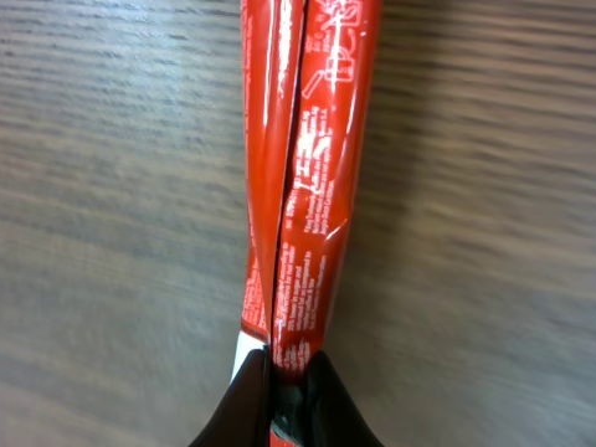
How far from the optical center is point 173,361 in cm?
12.0

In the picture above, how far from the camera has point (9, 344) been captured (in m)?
0.137

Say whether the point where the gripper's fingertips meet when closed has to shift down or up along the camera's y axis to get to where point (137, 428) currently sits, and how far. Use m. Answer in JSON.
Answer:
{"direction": "down", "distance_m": 0.033}

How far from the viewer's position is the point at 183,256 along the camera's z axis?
0.109m

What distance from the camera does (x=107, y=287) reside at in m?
0.118

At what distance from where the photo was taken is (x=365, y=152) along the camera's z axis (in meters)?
0.089

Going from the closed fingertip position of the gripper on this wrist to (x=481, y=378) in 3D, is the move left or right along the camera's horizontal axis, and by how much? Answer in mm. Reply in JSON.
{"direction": "right", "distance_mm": 46}

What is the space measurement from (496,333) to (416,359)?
0.019 m

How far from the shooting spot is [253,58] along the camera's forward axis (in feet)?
0.252

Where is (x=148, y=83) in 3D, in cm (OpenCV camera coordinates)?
(-3.7, -3.4, 9.8)

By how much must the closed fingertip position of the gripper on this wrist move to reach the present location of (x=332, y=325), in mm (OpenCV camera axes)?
(11, -8, 8)

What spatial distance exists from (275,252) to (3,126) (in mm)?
93

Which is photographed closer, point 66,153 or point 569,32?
point 569,32

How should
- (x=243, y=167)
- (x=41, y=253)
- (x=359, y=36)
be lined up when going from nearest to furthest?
(x=359, y=36) → (x=243, y=167) → (x=41, y=253)

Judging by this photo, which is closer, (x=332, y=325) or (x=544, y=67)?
(x=544, y=67)

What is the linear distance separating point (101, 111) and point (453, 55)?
0.086m

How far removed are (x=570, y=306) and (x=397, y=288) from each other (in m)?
0.036

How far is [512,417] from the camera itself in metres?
0.097

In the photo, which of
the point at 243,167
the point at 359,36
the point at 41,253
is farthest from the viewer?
the point at 41,253

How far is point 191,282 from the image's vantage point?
0.110m

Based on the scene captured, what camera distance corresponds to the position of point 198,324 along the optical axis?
114mm

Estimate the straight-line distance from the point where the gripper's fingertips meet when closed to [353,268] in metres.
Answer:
0.028

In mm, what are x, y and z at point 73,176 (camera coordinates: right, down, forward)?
(-63, -13, 111)

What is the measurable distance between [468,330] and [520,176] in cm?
3.7

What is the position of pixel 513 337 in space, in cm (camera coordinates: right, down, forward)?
(4.9, 2.6, 9.2)

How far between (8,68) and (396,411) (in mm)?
139

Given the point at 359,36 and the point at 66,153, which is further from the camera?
the point at 66,153
